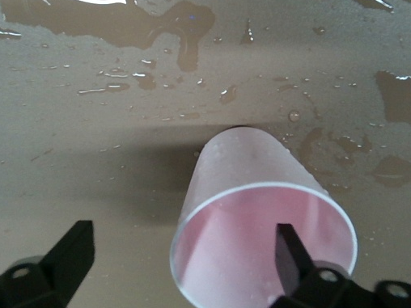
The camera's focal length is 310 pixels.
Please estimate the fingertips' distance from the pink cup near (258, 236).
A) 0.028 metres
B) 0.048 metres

B)

